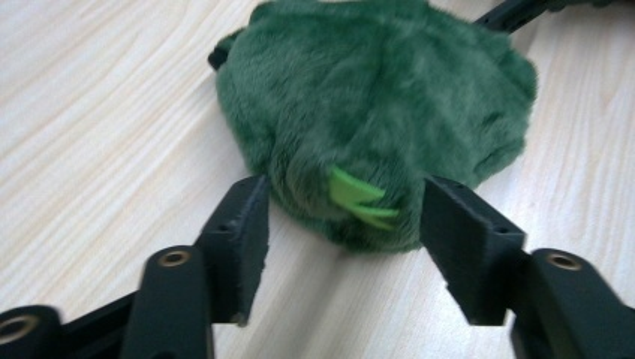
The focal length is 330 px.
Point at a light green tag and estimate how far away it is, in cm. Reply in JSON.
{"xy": [360, 198], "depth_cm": 11.0}
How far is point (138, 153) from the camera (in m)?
0.19
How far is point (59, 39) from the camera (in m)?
0.23
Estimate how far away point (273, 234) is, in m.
0.17
